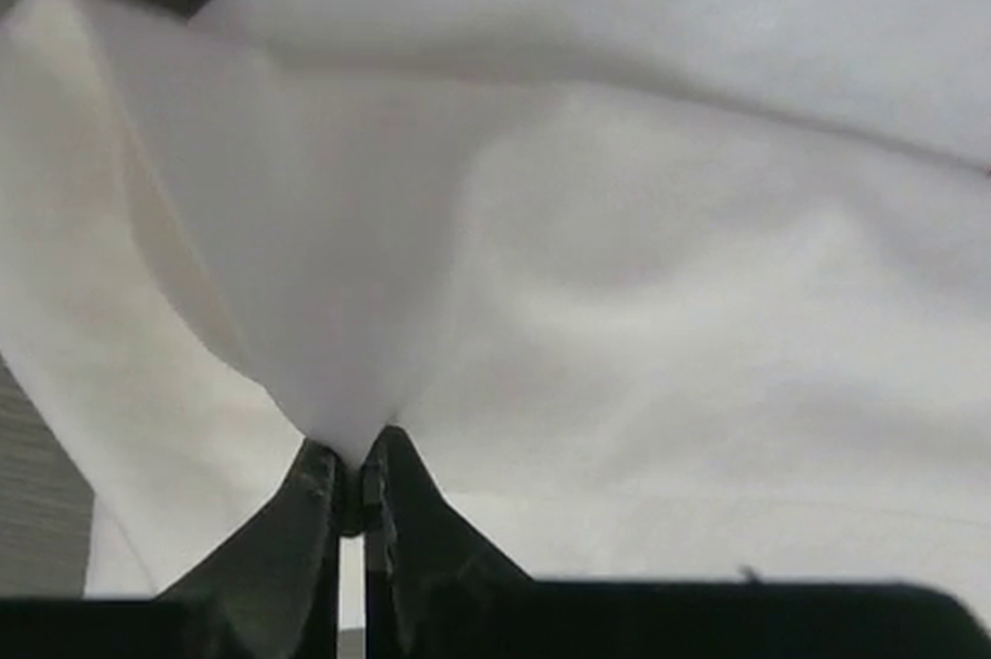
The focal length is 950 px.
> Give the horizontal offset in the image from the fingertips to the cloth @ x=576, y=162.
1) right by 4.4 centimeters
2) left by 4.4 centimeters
1) right by 4.4 centimeters
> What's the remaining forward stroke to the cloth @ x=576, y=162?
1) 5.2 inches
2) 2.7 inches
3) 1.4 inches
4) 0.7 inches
2) 2.7 inches
